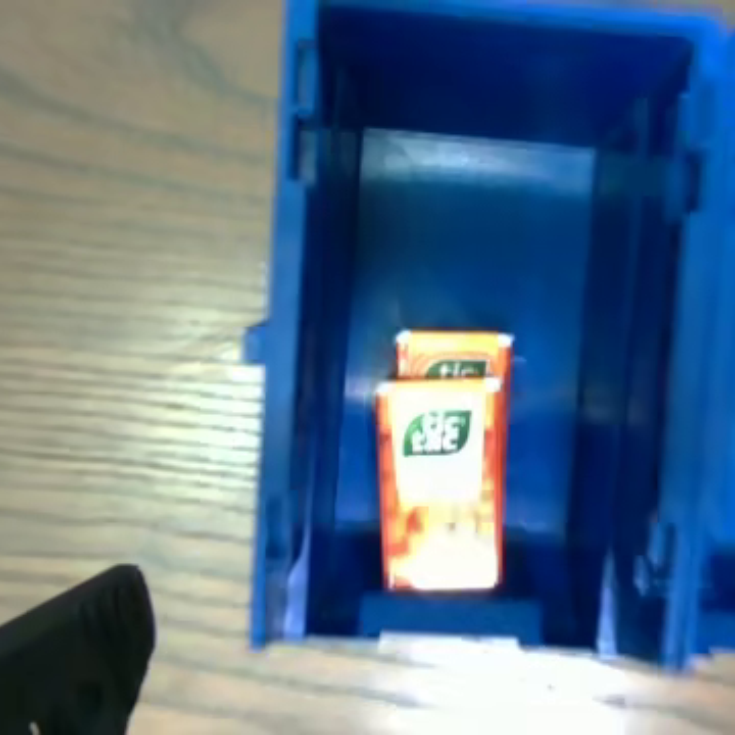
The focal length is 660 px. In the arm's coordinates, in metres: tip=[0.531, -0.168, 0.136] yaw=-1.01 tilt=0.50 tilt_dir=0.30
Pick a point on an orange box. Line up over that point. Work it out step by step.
Orange box: pixel (444, 480)
Spot straight below the gripper: (421, 495)
Error right in the image ≈ 0.006 m
Error up in the image ≈ 0.004 m
Image right, in the arm's axes = (cos(yaw), sin(yaw)) = (cos(-1.01), sin(-1.01)) = (0.532, -0.847)
Image up, in the arm's axes = (-sin(yaw), cos(yaw)) = (0.847, 0.532)
Move = error right · image right + error up · image up = 0.006 · (0.532, -0.847) + 0.004 · (0.847, 0.532) = (0.007, -0.003) m
Goal = tip + move = (0.531, -0.168) + (0.007, -0.003) = (0.538, -0.171) m
Length of the move = √(0.007² + (-0.003)²) = 0.008 m
Lined up before the move (within 0.02 m)? 0.008 < 0.02, so yes
